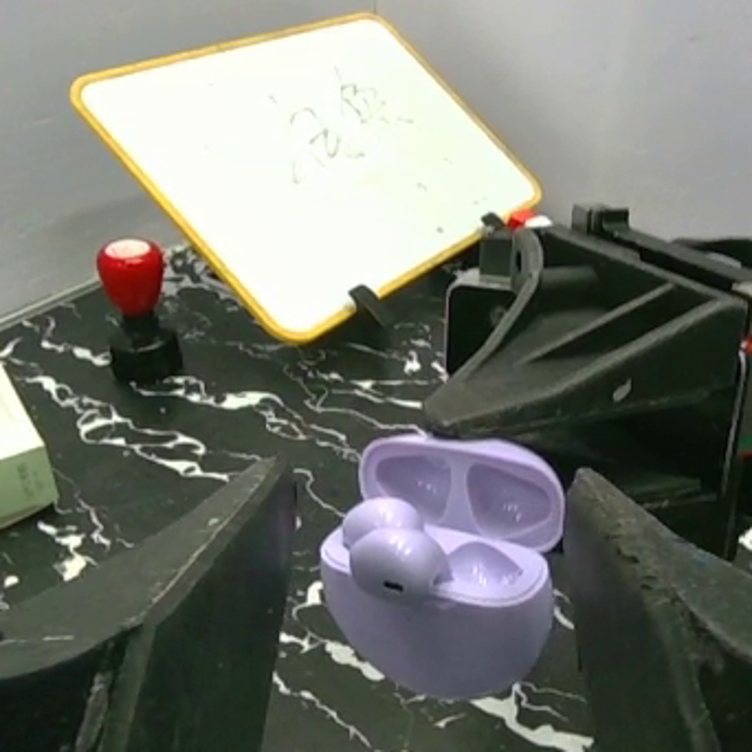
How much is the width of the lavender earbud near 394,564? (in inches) Roughly 0.5 in.
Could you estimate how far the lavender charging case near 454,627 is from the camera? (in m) Roughly 0.161 m.
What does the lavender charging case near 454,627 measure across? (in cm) Roughly 4.6 cm.
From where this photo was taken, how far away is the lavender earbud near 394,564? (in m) Roughly 0.160 m.
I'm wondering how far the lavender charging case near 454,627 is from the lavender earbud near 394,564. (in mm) Roughly 16 mm.
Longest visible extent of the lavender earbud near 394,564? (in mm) Roughly 19 mm.
